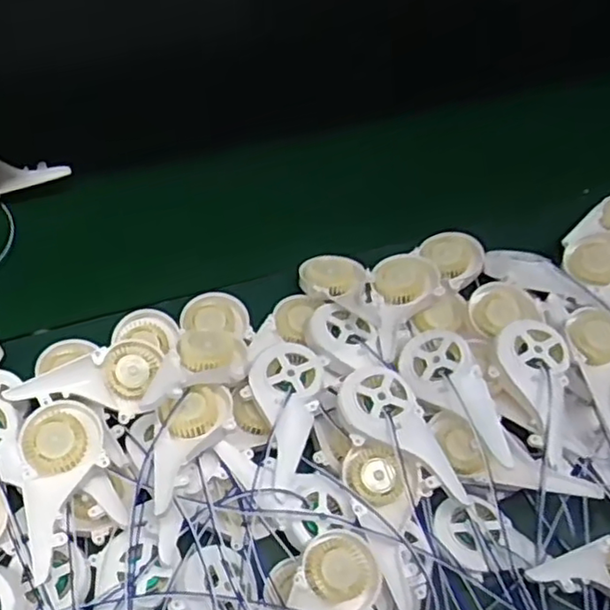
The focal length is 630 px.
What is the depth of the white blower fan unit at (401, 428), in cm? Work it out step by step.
Endpoints: (339, 411), (466, 493)
Actual span ~ 8.6 cm
Apparent span = sqrt((466 - 339)**2 + (493 - 411)**2) = 151 px
Distance = focal length * actual span / apparent span = 630 * 8.6 / 151 = 35.9 cm
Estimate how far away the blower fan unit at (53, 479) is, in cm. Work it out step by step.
Endpoints: (32, 412), (47, 578)
Actual span ~ 8.8 cm
Apparent span = sqrt((47 - 32)**2 + (578 - 412)**2) = 167 px
Distance = focal length * actual span / apparent span = 630 * 8.8 / 167 = 33.2 cm
